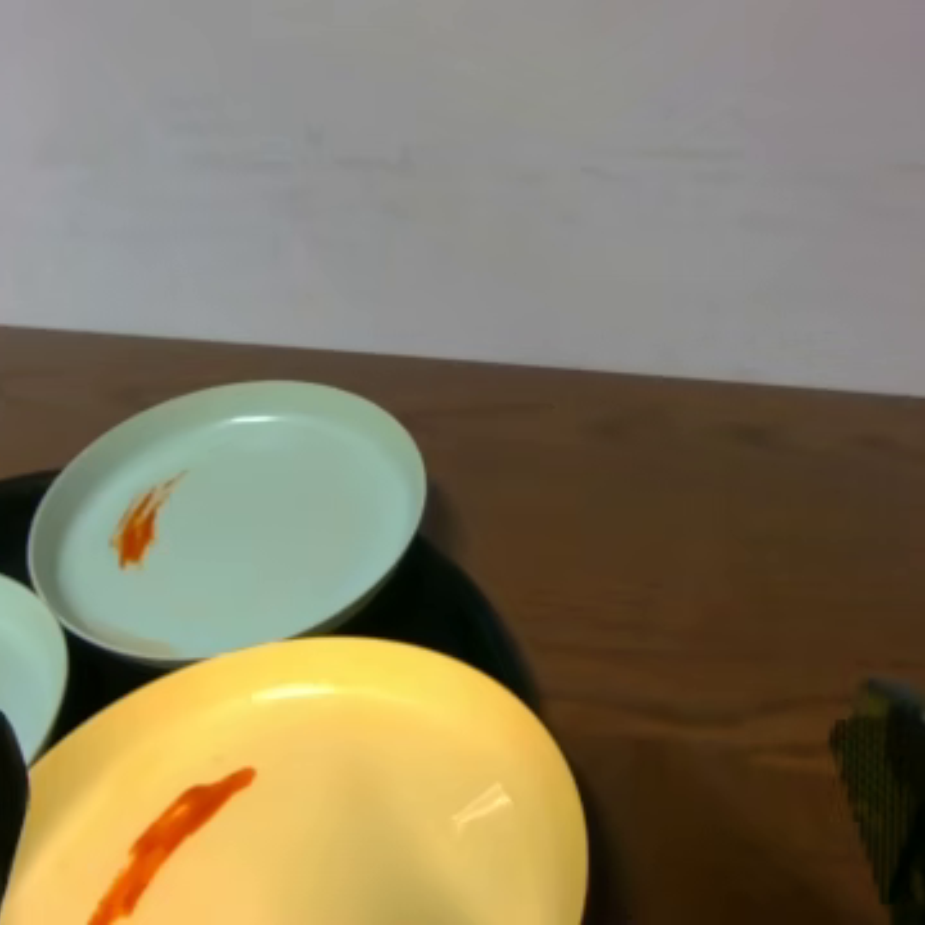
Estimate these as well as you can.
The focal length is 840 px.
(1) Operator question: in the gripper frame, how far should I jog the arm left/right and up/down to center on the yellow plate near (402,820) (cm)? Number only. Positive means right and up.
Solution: -0.3, -14.3
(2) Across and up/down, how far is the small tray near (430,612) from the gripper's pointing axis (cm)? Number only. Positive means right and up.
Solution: +0.8, -13.7
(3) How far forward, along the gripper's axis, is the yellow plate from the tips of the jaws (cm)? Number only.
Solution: 12.1
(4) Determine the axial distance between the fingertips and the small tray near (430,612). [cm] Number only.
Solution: 22.7
